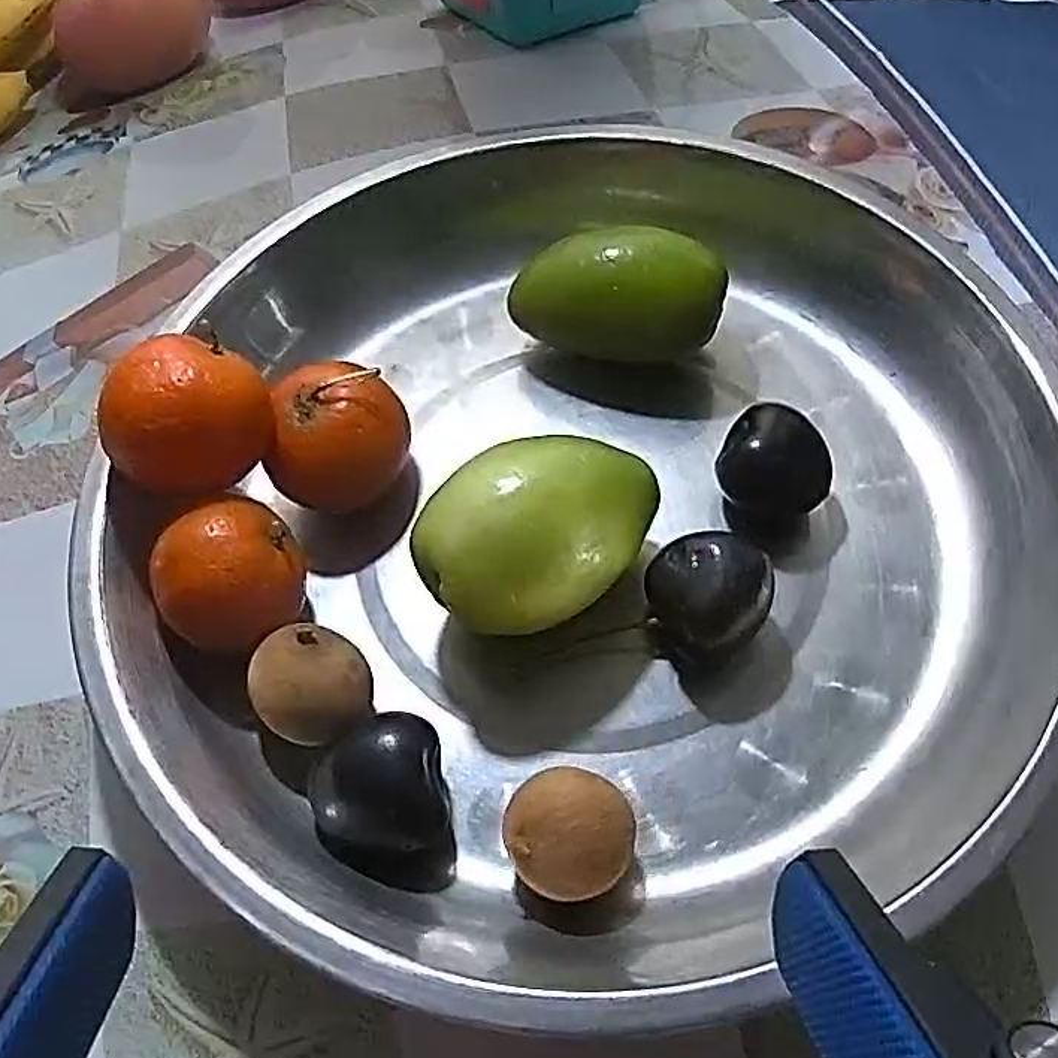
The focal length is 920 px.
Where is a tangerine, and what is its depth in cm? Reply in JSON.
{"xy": [181, 411], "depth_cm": 18.7}
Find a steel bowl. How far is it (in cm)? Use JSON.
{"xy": [912, 695], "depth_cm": 18.1}
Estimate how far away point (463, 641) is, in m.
0.207
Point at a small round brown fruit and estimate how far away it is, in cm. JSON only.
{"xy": [564, 824], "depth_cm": 16.3}
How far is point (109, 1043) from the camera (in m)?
0.176
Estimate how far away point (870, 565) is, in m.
0.198
